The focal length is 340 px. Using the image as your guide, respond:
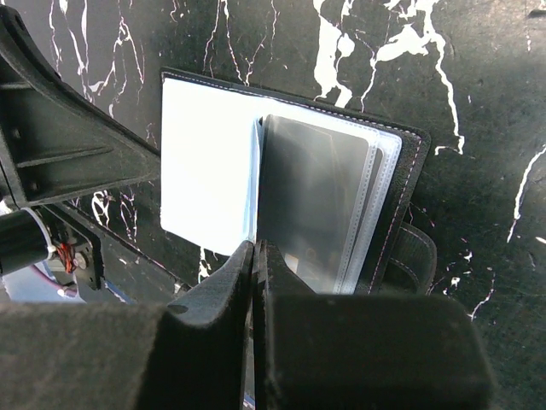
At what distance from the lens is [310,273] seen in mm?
189

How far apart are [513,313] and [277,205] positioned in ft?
0.39

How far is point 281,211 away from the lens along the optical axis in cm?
18.8

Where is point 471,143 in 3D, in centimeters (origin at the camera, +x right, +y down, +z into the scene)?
(7.5, -2.4, 12.6)

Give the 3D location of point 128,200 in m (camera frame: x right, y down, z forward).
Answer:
(-0.120, -0.007, 0.276)

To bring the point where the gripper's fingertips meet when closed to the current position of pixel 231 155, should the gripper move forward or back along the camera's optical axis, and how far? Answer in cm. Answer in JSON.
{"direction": "forward", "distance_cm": 3.9}

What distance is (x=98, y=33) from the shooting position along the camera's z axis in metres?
0.23

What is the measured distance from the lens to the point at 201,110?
7.48 inches

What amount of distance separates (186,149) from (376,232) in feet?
0.40

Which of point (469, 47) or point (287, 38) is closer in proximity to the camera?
point (469, 47)

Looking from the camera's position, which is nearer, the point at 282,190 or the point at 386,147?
the point at 386,147

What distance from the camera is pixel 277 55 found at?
0.16 meters

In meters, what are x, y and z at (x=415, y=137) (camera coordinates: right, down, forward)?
(0.058, -0.029, 0.136)

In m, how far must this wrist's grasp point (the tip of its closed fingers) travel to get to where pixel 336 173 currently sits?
0.05

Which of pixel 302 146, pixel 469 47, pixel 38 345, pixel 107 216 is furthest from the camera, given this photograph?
pixel 107 216

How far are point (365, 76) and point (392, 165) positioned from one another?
0.128 ft

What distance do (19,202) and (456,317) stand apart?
0.707ft

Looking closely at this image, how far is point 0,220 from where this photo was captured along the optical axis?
343 mm

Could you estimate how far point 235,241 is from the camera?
0.684 ft

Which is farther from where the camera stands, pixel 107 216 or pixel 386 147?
pixel 107 216

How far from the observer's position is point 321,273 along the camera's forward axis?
0.605 ft

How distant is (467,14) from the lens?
0.377 ft

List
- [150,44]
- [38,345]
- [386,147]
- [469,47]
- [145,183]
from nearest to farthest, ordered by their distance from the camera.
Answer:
[38,345]
[469,47]
[386,147]
[150,44]
[145,183]

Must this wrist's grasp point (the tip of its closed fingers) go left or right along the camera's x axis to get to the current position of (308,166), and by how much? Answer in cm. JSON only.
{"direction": "right", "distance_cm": 2.6}

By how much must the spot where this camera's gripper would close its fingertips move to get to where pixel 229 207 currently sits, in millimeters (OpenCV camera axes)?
(-18, -17, 51)

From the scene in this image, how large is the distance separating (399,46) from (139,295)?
0.30 meters

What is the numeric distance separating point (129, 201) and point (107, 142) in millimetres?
89
